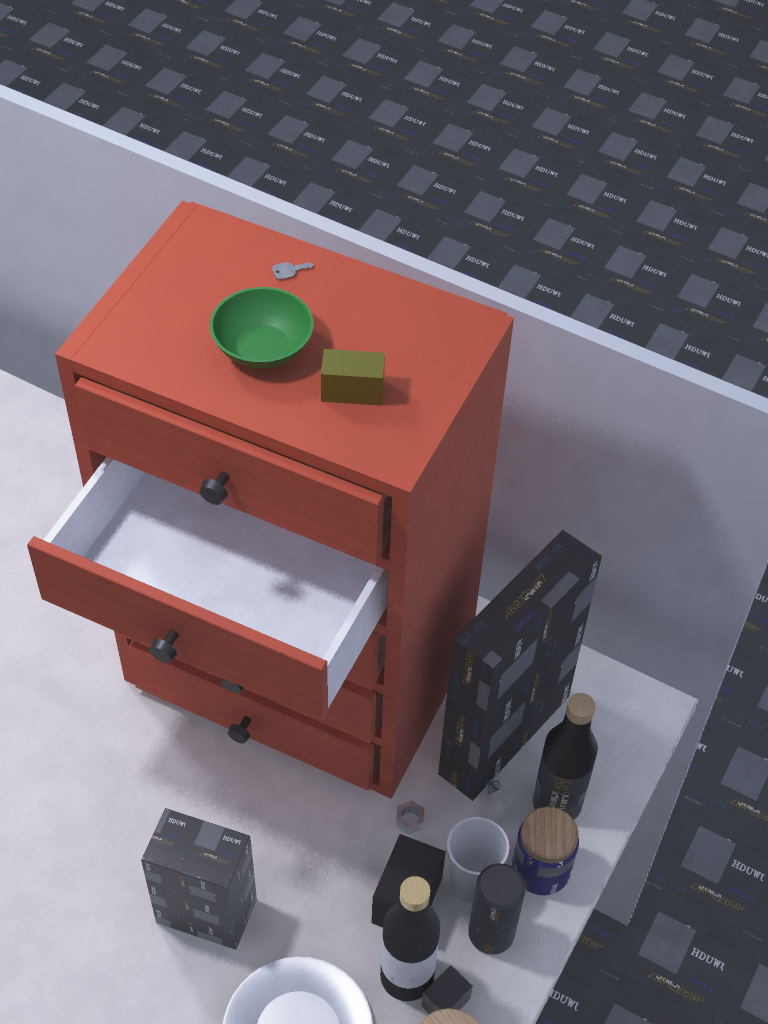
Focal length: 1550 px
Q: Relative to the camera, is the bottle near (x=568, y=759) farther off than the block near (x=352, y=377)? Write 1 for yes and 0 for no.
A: 1
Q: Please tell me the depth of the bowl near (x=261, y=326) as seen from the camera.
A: 149 cm
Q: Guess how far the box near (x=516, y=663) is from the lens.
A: 168 cm
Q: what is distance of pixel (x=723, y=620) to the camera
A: 197 cm
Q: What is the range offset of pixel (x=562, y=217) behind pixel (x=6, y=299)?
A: 153 cm
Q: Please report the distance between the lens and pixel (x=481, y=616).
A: 165 cm
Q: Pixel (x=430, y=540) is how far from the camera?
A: 153 cm
